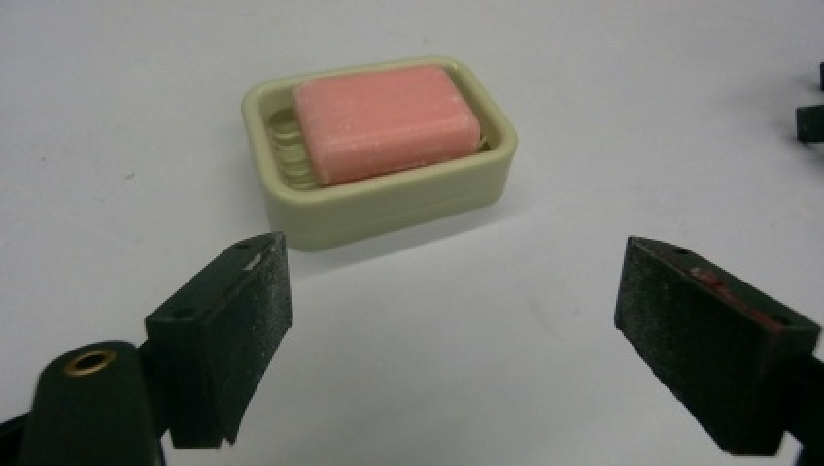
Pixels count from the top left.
Question: What is the distance between the camera and the pink soap bar? Reply in plain English.
Answer: Its depth is about 18.3 centimeters.

Question: Measure the pink soap bar for me, longest side. Reply in plain English.
Answer: Around 7.4 centimeters, longest side.

Question: Report the depth value at the soap dish. Reply in plain English.
Answer: Close to 17.9 centimeters.

